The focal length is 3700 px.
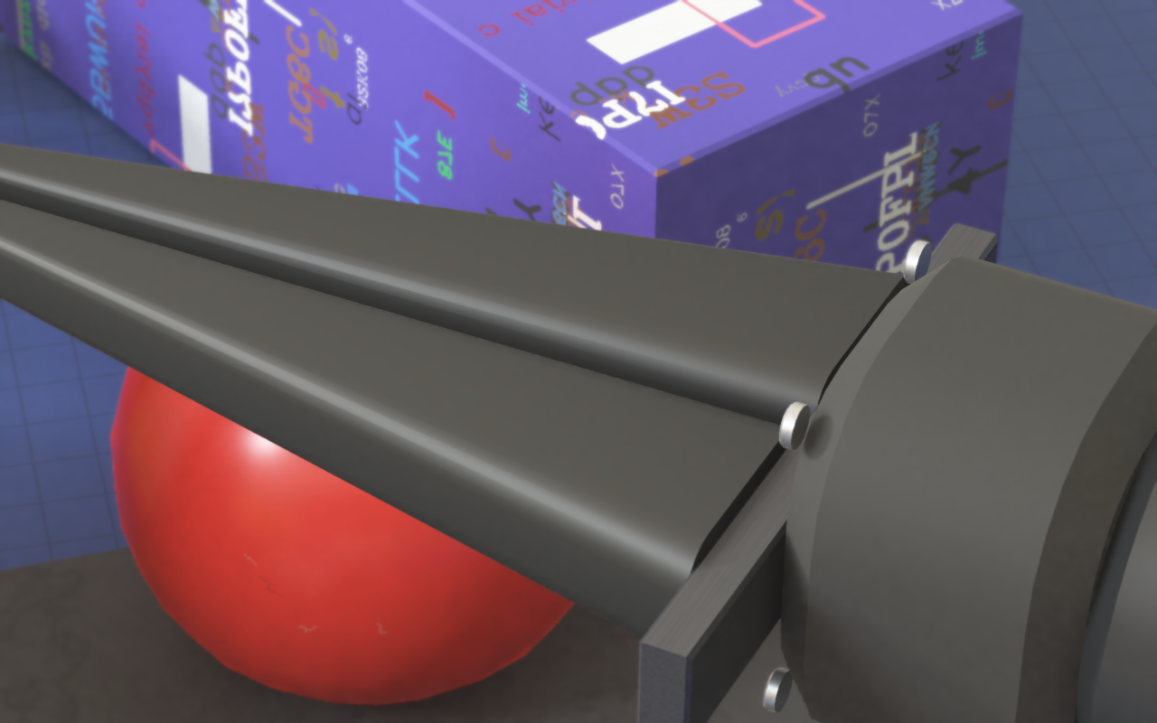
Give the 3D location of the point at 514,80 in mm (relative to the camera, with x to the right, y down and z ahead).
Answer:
(-10, -44, 582)

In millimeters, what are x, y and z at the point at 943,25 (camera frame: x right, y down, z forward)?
(59, -54, 595)

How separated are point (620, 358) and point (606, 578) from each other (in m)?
0.035

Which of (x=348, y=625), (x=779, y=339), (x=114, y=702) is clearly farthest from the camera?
(x=114, y=702)

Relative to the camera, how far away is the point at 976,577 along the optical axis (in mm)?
378

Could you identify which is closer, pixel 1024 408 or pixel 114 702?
pixel 1024 408

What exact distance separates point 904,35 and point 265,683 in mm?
146

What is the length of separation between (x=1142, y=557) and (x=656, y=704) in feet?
0.170

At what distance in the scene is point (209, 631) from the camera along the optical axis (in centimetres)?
54.7

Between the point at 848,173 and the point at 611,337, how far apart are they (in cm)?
17.7

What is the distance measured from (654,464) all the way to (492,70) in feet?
0.648

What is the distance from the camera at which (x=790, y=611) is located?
396 mm

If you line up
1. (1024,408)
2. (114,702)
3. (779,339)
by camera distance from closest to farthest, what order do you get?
1. (1024,408)
2. (779,339)
3. (114,702)

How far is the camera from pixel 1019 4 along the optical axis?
29.35 inches

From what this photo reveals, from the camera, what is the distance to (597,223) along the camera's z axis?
57.9 cm

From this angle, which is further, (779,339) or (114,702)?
(114,702)

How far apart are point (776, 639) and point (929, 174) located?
81mm

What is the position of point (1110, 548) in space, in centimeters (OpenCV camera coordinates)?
(5.5, 1.9, 38.0)

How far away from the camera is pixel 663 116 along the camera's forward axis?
1.879 ft

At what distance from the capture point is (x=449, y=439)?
40.4 cm

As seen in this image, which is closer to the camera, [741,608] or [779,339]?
[741,608]

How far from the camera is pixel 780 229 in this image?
23.09 inches

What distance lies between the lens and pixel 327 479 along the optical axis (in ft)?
1.727
